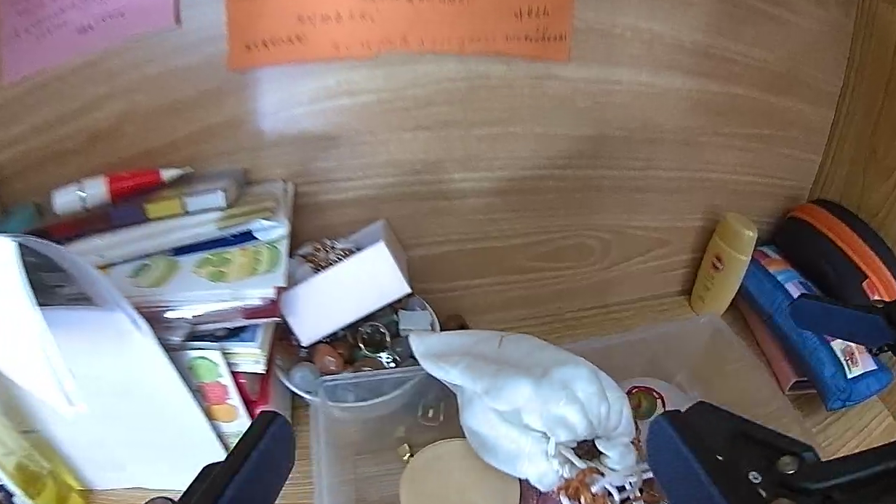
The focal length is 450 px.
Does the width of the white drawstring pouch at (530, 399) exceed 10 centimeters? No
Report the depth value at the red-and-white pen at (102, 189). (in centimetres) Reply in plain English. The red-and-white pen at (102, 189) lies at roughly 18.2 centimeters from the camera.
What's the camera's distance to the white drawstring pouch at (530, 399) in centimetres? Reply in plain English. From the viewpoint of this photo, the white drawstring pouch at (530, 399) is 15.7 centimeters away.
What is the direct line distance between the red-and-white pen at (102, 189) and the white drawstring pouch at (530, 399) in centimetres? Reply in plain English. As the crow flies, the red-and-white pen at (102, 189) to the white drawstring pouch at (530, 399) is 24.9 centimeters.
